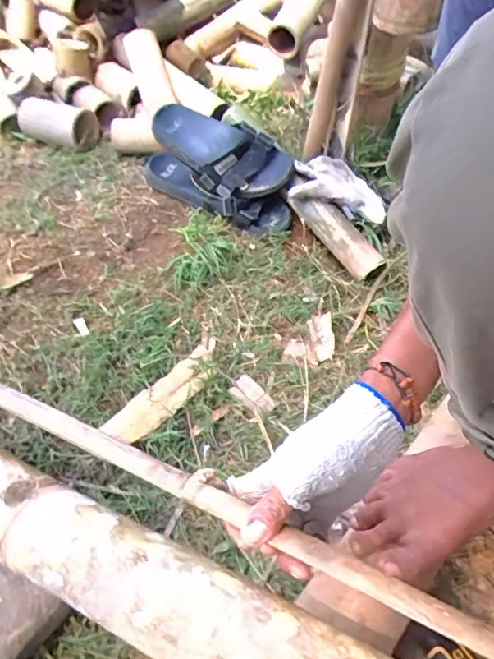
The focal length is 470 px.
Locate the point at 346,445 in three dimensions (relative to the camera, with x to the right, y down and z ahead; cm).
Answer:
(7.5, 8.7, 35.5)

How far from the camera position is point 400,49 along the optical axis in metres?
0.755

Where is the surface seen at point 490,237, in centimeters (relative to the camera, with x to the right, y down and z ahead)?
(8.8, -3.3, 17.1)

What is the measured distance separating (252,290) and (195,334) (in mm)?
123

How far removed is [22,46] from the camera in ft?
3.582

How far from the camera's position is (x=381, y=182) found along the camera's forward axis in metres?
0.868

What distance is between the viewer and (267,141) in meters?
0.804

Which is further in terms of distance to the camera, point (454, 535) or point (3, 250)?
point (3, 250)

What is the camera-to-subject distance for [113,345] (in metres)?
0.686

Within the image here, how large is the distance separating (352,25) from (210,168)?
300mm

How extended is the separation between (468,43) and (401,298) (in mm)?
617

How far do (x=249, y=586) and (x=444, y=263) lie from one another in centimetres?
27.8

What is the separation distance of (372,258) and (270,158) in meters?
0.253

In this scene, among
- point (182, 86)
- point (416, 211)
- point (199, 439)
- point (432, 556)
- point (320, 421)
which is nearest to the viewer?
point (416, 211)

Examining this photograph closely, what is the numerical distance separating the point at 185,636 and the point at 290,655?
0.072m

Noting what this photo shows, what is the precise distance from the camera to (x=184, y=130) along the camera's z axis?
2.846 feet

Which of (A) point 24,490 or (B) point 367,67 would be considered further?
(B) point 367,67

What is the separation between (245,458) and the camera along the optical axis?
2.124 ft

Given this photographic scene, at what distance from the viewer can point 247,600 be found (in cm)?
33.4

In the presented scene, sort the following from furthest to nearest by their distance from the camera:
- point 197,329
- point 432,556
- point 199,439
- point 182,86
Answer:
point 182,86 > point 197,329 > point 199,439 > point 432,556

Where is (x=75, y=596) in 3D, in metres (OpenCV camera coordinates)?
(-0.130, 0.203, 0.359)

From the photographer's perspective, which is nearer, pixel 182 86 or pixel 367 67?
pixel 367 67

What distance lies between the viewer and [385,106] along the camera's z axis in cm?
83.4
